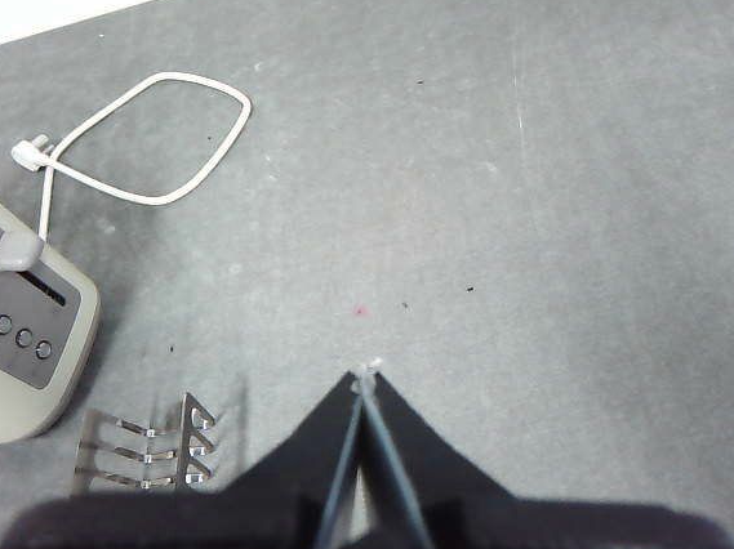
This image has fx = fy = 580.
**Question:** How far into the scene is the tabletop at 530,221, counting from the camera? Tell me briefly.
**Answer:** 470 mm.

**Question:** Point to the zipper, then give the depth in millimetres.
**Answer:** I can't see the zipper here.

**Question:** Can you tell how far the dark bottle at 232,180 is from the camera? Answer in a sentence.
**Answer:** I can't find the dark bottle in this picture.

